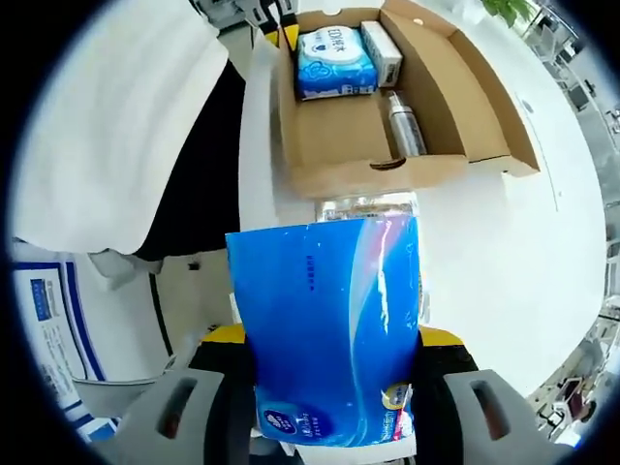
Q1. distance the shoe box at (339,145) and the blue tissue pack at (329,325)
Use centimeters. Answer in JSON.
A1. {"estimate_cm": 21.7}

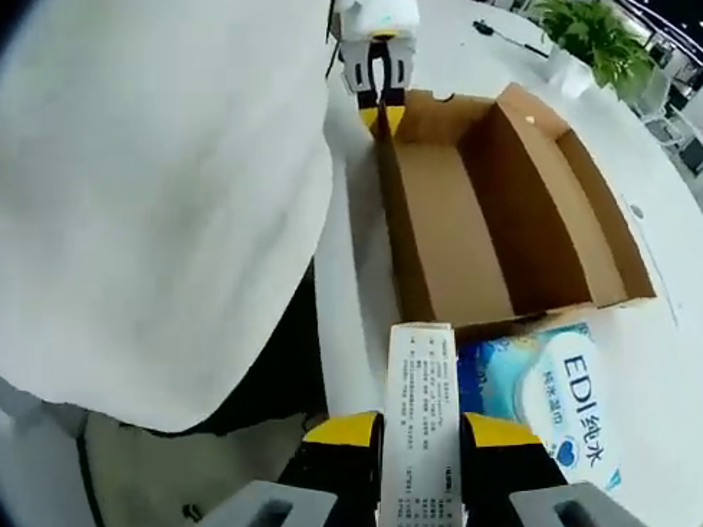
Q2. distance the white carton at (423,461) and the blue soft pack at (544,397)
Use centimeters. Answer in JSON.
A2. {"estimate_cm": 10.3}

